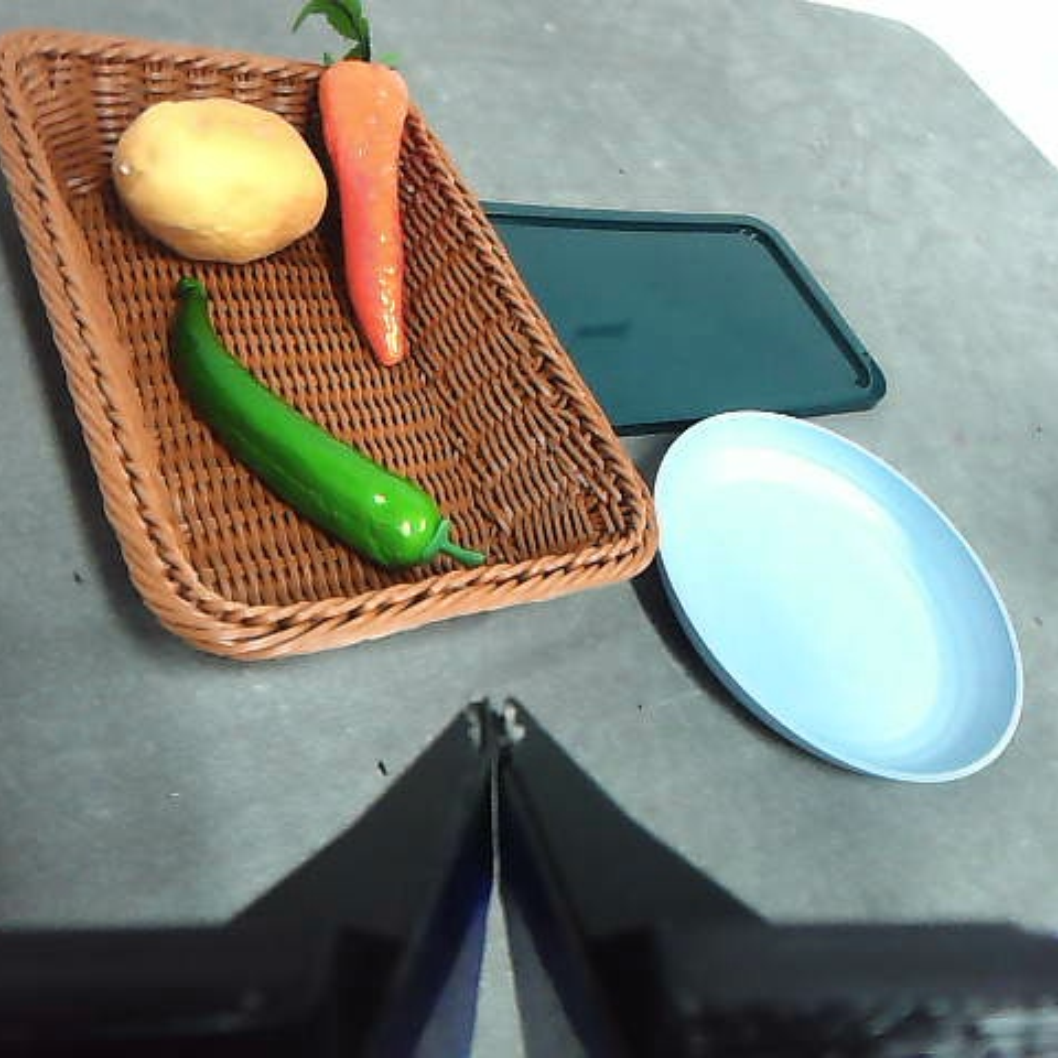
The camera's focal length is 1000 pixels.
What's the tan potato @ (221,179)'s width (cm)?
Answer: Looks like 8.5 centimetres.
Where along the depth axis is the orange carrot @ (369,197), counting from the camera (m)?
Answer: Maybe 0.433 metres.
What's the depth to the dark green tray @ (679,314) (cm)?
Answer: About 57.6 centimetres from the camera.
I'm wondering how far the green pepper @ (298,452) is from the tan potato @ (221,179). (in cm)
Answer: Around 12.1 centimetres, point to point.
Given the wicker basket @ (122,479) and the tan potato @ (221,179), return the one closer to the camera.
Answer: The wicker basket, it seems.
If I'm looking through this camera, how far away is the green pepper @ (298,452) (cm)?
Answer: Roughly 35.7 centimetres.
